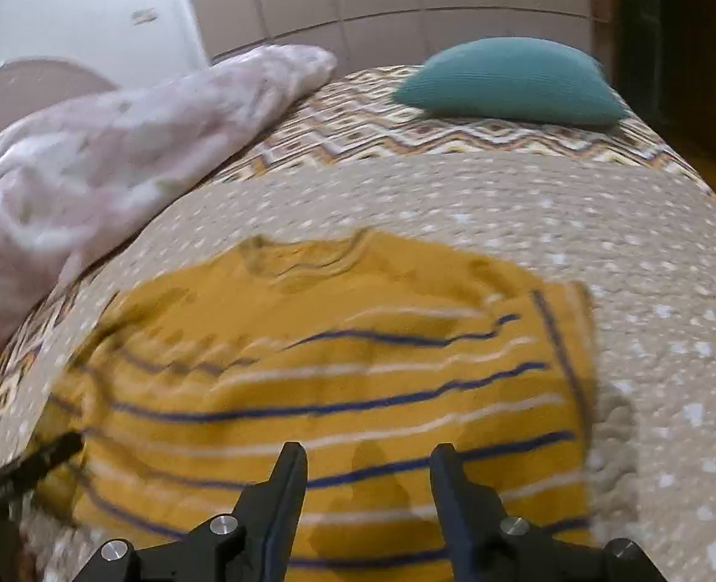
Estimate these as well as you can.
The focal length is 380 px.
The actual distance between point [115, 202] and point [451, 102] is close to 605 mm.
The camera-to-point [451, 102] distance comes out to 620 mm.
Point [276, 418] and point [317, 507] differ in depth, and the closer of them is point [317, 507].
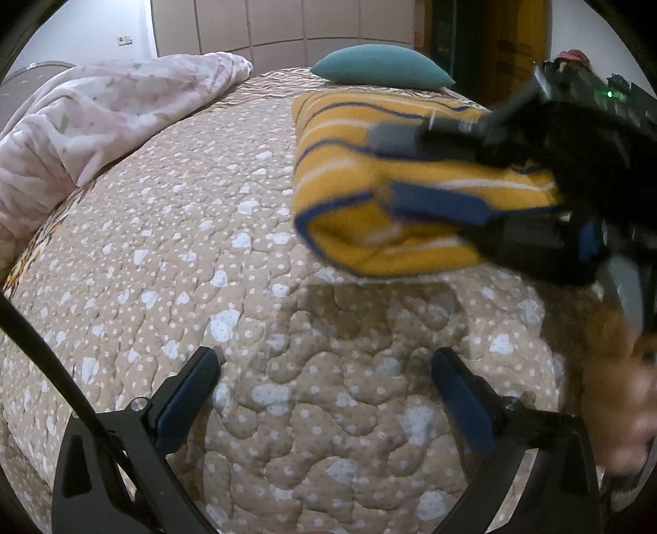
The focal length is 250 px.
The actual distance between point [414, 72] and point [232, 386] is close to 822 mm.
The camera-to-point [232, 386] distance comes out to 102 mm.
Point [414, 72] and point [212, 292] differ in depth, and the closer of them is point [212, 292].
